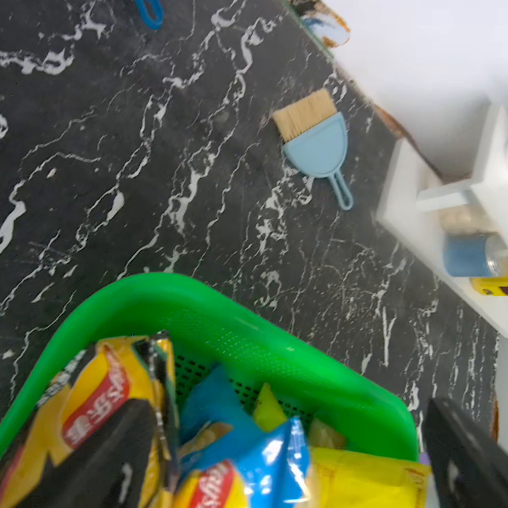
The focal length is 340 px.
L/R offset to the green basket @ x=145, y=304 from the tips? 4.0 in left.
L/R offset to the blue brush @ x=310, y=122 from the tips? 1.0 in right.
Moving forward 22 in along where it's aimed, does the hand stay short of the blue brush @ x=310, y=122? Nope.
Please estimate how far the green basket @ x=145, y=304 lies ahead of the gripper tips along its pointing axis. Around 4.9 in.
